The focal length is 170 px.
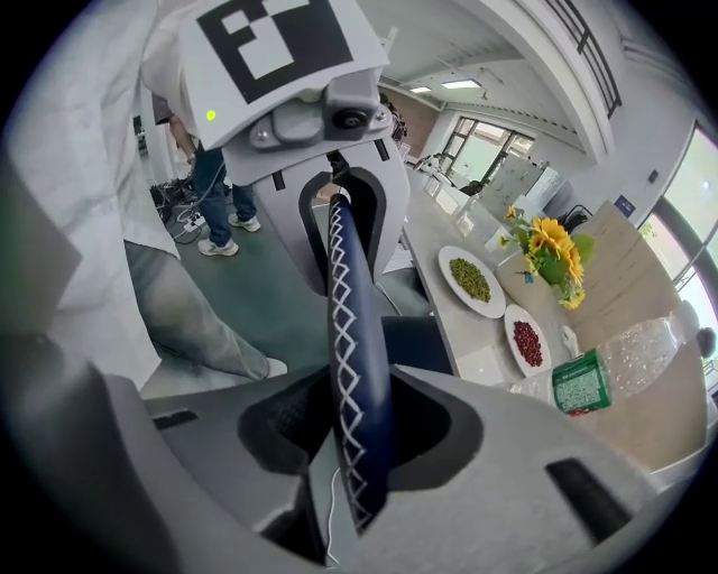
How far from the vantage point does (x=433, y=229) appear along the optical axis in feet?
1.16

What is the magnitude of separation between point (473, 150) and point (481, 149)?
0.958ft

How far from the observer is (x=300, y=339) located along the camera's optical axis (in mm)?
831

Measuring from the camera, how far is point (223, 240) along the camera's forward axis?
0.88m

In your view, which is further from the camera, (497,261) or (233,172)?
(497,261)

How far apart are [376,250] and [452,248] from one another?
242 millimetres

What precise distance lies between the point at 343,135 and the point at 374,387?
0.13 meters

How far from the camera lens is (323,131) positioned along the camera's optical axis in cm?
7.5

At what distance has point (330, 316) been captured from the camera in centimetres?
9.0

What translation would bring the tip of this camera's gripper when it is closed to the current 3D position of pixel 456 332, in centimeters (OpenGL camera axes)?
(12.9, -1.2, -8.7)

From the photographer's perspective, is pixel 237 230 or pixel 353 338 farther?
pixel 237 230

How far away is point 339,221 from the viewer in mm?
119

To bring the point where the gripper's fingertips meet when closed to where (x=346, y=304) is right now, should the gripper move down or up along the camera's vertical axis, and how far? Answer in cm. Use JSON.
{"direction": "up", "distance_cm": 4.0}

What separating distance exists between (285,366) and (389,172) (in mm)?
896

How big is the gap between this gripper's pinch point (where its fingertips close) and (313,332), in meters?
0.83

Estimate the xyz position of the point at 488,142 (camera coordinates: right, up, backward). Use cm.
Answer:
(320.1, 345.0, -290.1)

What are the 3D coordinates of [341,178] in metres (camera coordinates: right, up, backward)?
(-0.013, 0.075, -0.112)

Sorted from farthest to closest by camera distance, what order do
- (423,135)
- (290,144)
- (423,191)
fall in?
(423,135)
(423,191)
(290,144)

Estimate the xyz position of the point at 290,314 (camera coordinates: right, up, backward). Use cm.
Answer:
(-38.8, -18.5, -89.2)

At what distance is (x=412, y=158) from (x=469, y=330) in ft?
22.37

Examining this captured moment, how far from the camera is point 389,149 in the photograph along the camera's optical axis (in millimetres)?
93

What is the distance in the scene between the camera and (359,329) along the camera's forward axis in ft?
0.27

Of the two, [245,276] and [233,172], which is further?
[245,276]

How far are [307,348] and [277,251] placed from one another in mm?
699

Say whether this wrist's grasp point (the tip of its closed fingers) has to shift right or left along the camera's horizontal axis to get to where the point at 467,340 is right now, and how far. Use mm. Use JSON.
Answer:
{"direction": "right", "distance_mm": 145}

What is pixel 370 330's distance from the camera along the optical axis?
84 mm

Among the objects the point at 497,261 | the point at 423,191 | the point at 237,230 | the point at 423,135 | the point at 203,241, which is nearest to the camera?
the point at 497,261
